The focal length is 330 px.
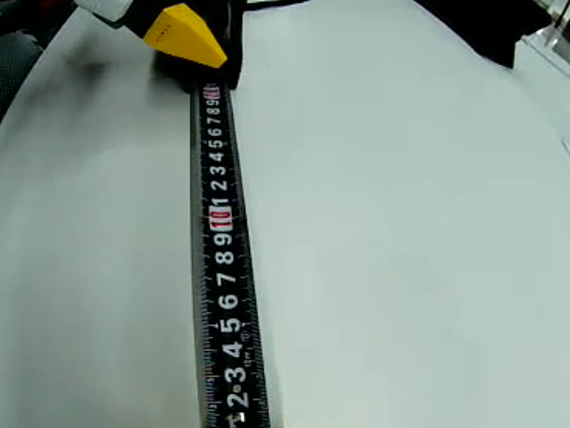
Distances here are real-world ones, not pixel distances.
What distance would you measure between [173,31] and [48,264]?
14.7 cm

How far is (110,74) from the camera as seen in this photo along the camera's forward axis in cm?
22.1

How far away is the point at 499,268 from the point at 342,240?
0.11m

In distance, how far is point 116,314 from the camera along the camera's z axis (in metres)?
0.13

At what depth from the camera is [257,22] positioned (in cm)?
27.6

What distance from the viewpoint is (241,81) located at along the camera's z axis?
22.2 cm

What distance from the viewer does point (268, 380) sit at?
0.13 meters

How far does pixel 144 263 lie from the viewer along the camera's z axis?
0.477 ft

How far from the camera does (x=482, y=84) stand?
28.6cm

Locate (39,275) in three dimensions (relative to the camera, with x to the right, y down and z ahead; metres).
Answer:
(-0.128, 0.028, 0.134)

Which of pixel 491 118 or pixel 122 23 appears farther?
pixel 491 118

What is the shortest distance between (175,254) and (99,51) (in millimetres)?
228

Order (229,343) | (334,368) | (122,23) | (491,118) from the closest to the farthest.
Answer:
1. (229,343)
2. (334,368)
3. (122,23)
4. (491,118)

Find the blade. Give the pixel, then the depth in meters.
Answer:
[221,234], 0.137 meters

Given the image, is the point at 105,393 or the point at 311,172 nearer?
the point at 105,393

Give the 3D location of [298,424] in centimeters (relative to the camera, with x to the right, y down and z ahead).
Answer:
(0.8, 8.8, 11.8)

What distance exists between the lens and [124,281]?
14.0 centimetres

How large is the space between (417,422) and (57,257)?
0.20 meters
